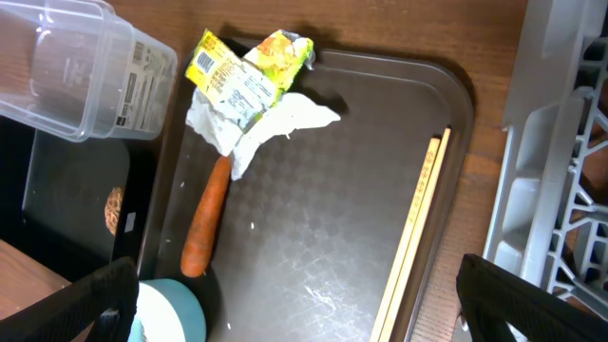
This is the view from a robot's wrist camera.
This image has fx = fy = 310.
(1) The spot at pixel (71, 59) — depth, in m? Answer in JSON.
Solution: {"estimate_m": 0.433}
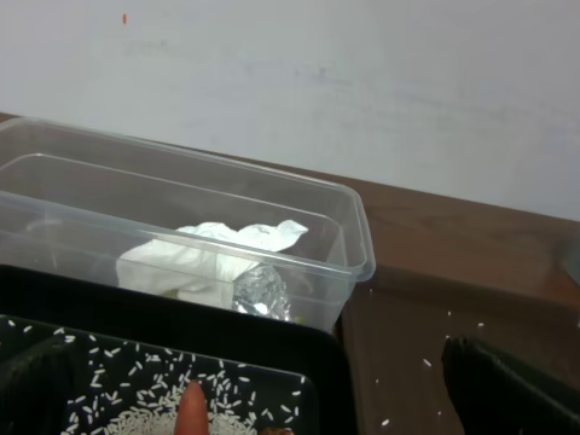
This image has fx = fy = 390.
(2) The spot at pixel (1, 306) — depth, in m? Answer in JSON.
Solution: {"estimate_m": 0.267}
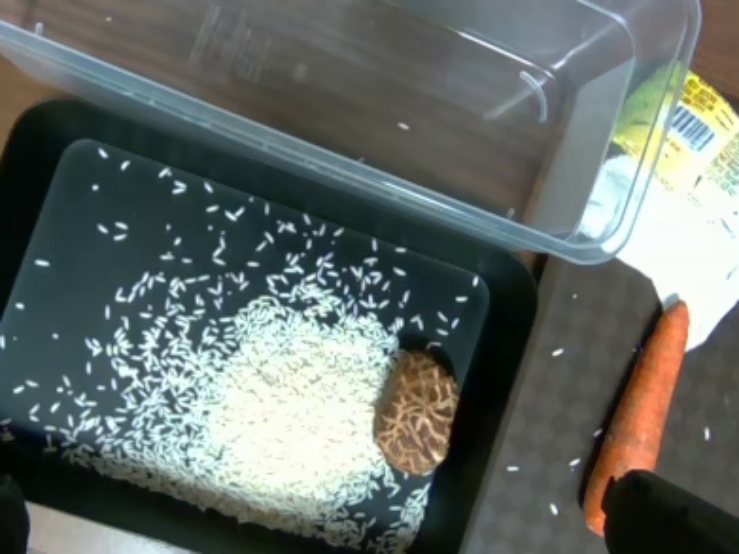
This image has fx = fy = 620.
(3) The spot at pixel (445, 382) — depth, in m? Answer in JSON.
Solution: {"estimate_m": 0.323}
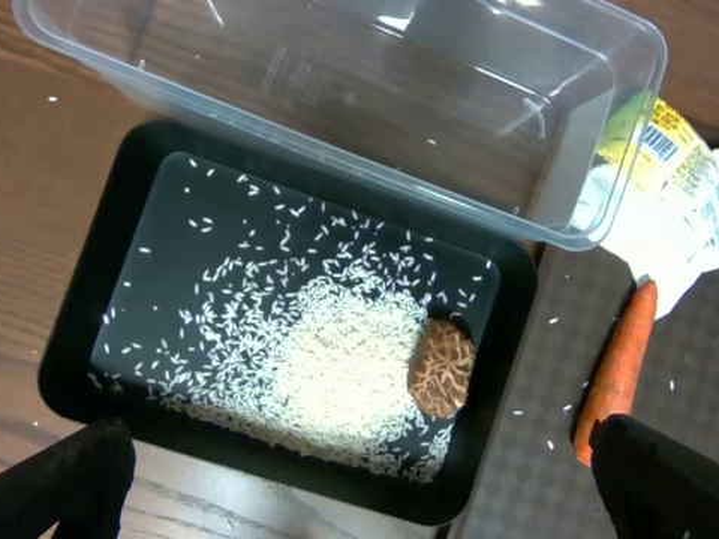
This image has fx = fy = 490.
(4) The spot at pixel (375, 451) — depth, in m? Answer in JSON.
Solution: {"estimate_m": 0.333}
